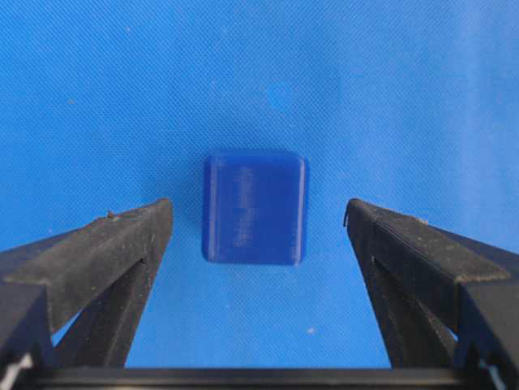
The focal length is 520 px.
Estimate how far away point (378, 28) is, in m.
0.21
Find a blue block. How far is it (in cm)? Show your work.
Location: (255, 208)
Endpoints: (252, 264), (256, 150)
Span in pixels = √((256 − 252)² + (264 − 150)²) = 114 px
Real span ≈ 3.9 cm
Distance from the camera = focal length × real span / span in pixels = 520 × 3.9 / 114 = 17.8 cm
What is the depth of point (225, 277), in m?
0.22
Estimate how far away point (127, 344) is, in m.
0.13
